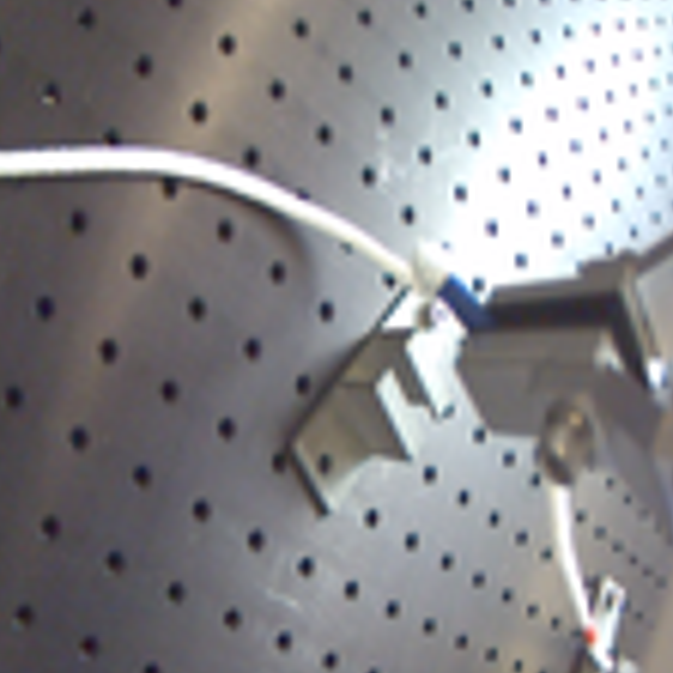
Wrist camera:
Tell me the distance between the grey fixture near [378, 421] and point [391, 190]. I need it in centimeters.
8.0 cm
